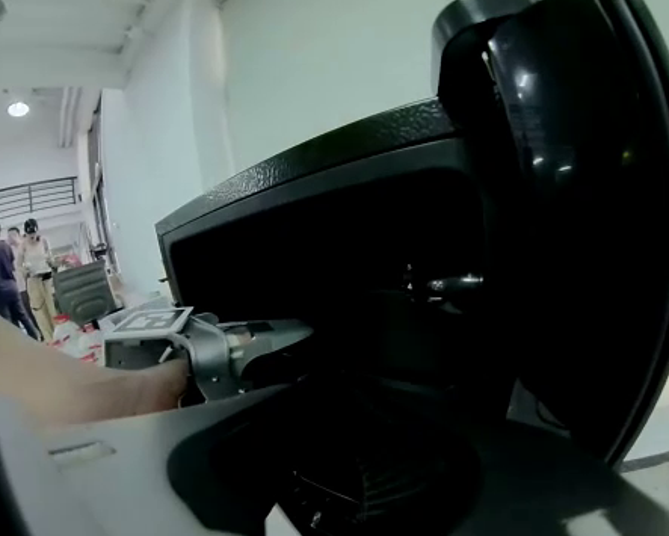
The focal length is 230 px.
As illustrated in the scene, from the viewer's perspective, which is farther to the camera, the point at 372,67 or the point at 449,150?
the point at 372,67

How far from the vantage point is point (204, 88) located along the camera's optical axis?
831 millimetres

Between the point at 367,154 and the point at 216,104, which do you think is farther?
the point at 216,104

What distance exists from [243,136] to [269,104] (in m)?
0.188

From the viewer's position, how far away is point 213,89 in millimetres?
862

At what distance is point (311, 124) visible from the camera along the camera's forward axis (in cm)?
74.9

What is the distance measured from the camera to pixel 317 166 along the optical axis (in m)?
0.117

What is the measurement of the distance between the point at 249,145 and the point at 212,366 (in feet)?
3.339

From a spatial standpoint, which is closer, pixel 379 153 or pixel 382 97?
pixel 379 153

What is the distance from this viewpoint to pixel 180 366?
0.130m

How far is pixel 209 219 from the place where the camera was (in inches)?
7.10

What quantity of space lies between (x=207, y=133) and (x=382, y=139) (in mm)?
1124

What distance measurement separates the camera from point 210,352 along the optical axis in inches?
5.47

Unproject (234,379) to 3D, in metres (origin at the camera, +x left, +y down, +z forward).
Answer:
(0.072, 0.080, 0.146)

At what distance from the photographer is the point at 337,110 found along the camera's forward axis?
2.280 feet

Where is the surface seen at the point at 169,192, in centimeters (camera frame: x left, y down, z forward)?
(87.6, -40.7, 103.9)

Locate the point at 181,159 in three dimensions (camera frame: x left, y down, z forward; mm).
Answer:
(728, -524, 921)

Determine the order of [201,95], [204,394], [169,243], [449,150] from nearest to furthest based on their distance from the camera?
[449,150] < [204,394] < [169,243] < [201,95]

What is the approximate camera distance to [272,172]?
13.4cm

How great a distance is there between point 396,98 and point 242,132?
68.1 centimetres

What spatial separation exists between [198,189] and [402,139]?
1.063 meters

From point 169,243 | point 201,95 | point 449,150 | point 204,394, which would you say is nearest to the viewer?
point 449,150
